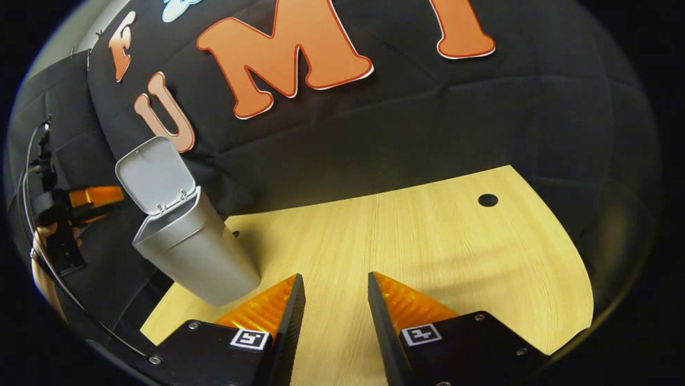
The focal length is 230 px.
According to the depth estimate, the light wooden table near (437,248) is 44 cm from the camera.
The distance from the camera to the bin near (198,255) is 41 cm.
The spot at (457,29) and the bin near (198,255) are 79 cm apart.
